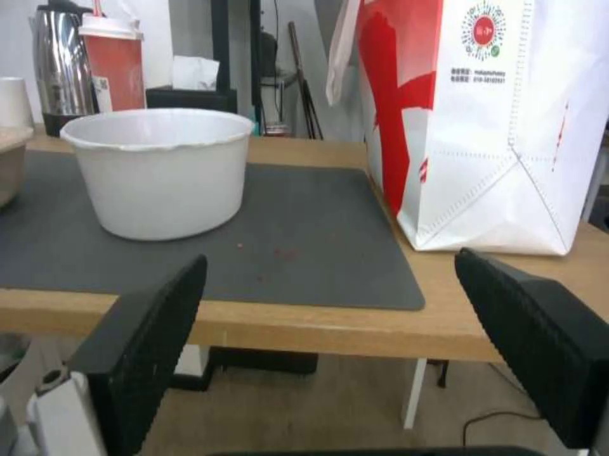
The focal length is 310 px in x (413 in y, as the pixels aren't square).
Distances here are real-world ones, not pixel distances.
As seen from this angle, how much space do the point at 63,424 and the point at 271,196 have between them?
460 mm

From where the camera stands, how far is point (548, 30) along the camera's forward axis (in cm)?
32.3

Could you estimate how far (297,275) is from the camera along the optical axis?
32.9 cm

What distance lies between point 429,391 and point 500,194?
107.8 cm

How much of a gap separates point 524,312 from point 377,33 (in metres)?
0.364

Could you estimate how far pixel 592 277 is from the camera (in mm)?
365

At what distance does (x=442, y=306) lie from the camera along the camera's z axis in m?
0.304

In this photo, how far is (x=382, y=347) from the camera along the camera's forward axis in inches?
10.81

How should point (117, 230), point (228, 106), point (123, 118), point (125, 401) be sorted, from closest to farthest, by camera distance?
point (125, 401) < point (117, 230) < point (123, 118) < point (228, 106)

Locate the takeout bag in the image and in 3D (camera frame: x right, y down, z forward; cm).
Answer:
(495, 120), at (21.2, -9.1, 34.4)

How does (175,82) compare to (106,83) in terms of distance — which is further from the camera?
(175,82)

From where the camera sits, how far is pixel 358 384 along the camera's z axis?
1.260 metres

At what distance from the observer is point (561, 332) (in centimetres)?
7.7

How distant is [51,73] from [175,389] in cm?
85.8

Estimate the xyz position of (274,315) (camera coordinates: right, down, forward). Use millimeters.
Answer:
(-29, 59, 277)

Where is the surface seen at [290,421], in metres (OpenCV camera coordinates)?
(-0.057, 0.520, 1.101)

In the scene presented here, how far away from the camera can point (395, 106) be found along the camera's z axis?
0.382 m

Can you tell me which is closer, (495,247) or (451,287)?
(451,287)

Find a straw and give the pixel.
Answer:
(97, 8)
